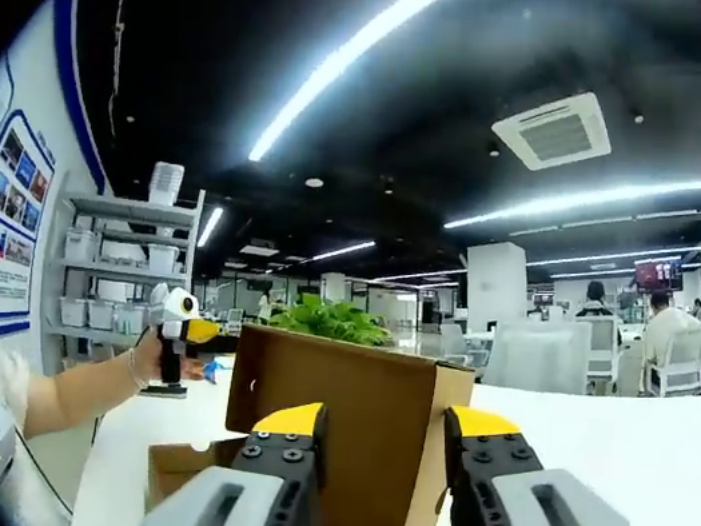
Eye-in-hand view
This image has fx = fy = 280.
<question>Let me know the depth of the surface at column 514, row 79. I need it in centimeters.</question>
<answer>151.2 cm.</answer>
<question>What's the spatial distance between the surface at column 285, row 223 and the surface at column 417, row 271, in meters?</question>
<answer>2.544 m.</answer>
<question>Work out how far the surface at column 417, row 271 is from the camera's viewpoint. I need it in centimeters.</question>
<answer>509.5 cm.</answer>
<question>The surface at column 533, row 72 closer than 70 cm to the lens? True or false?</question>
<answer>False.</answer>
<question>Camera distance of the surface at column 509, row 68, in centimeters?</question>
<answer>143.3 cm.</answer>
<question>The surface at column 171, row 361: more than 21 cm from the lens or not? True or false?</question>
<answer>True.</answer>
